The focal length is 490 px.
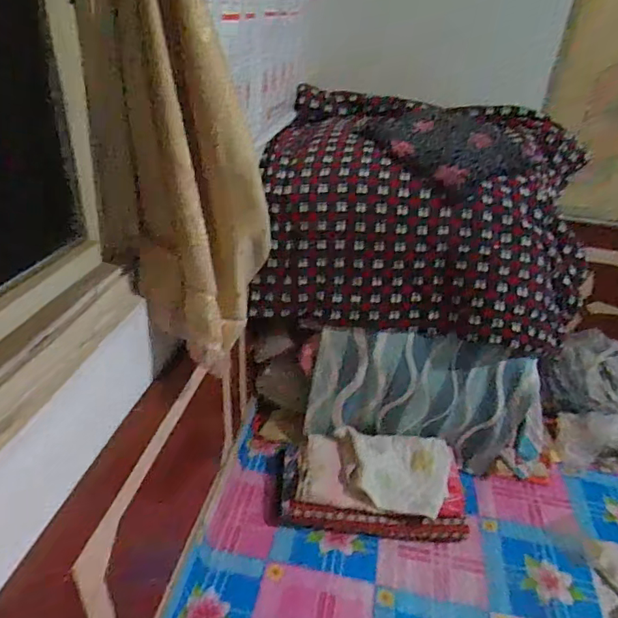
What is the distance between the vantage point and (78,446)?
61.9cm

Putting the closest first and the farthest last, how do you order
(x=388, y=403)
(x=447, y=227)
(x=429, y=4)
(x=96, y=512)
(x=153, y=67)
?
(x=153, y=67) → (x=96, y=512) → (x=447, y=227) → (x=388, y=403) → (x=429, y=4)

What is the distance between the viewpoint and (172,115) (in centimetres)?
61.5

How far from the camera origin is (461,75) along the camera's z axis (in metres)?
1.60

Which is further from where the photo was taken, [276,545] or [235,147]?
[276,545]

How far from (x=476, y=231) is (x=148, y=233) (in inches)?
28.71

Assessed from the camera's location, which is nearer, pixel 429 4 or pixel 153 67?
pixel 153 67

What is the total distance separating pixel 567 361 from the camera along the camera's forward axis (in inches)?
61.06

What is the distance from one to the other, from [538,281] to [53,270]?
3.279 feet

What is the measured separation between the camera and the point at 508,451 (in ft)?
4.23

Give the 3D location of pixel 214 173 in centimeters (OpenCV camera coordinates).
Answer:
(-12.4, -17.8, 64.8)

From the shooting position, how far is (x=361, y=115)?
139.1 cm

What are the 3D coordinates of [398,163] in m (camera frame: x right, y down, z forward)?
(0.210, -0.339, 1.155)

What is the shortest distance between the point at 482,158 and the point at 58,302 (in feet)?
3.08

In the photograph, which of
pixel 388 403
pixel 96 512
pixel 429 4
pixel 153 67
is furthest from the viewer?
pixel 429 4

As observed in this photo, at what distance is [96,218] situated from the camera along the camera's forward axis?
0.69 meters

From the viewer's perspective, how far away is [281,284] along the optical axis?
4.072 feet

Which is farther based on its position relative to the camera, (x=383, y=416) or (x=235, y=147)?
(x=383, y=416)

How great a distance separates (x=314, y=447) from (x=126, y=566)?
1.765 feet

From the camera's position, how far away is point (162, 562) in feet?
3.31

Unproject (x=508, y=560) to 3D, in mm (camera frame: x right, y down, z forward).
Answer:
(468, 590, 1160)

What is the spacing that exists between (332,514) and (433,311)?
54.4 centimetres

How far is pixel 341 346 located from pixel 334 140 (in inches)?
20.56
